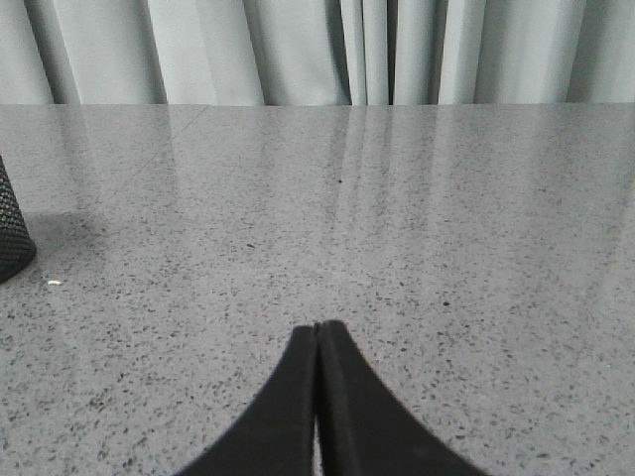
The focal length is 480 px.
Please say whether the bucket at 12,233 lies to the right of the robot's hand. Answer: Nope
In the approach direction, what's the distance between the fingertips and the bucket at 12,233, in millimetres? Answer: 165 mm
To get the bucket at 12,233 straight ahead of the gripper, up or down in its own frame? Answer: Down
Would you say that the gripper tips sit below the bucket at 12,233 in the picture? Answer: Yep
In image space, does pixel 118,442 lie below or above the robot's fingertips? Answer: Below
